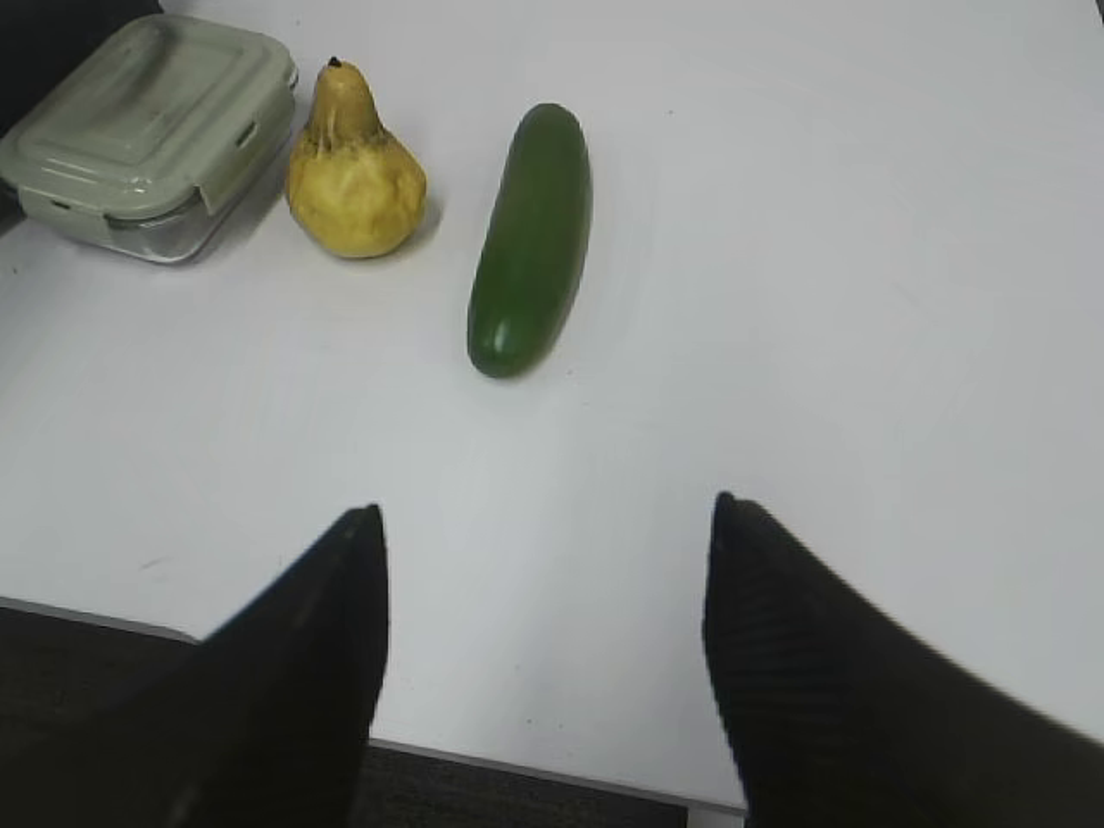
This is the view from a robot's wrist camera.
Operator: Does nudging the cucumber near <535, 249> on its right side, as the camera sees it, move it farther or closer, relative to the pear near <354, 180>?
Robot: closer
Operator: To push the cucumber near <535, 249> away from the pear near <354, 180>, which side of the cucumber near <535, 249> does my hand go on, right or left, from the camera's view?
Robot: left
